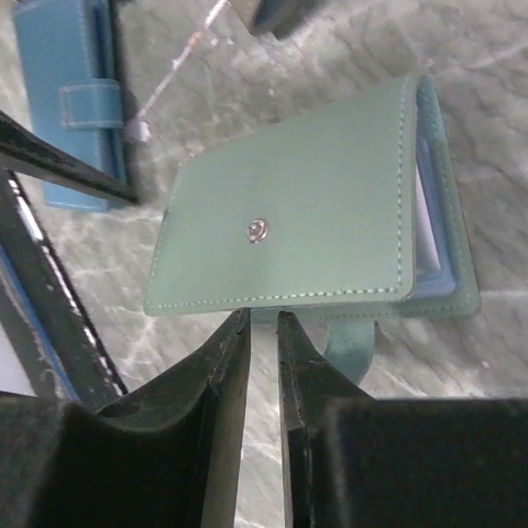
Width across the card holder near x=289, y=237, please.
I'd say 2.9 in.
wondering how long the card holder near x=289, y=237 is
Approximately 4.5 in.
